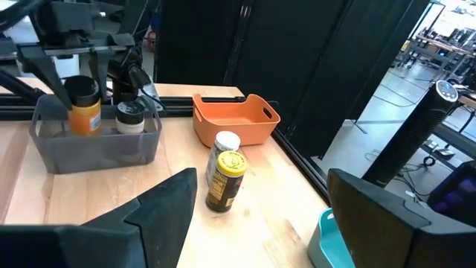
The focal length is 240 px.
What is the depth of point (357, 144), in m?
2.60
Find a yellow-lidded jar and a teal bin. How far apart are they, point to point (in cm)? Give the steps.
Yellow-lidded jar: pixel (230, 170), depth ≈ 37.2 cm
Teal bin: pixel (323, 255), depth ≈ 35.8 cm
Gap in the image plane ≈ 18.8 cm
Depth gap = 37.2 - 35.8 = 1.4 cm
Distance = √(gap in the image plane² + depth gap²) = √(18.8² + 1.4²) = 18.9 cm
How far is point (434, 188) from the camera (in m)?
2.05
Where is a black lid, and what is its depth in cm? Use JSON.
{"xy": [82, 86], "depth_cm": 35.6}
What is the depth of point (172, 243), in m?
0.08
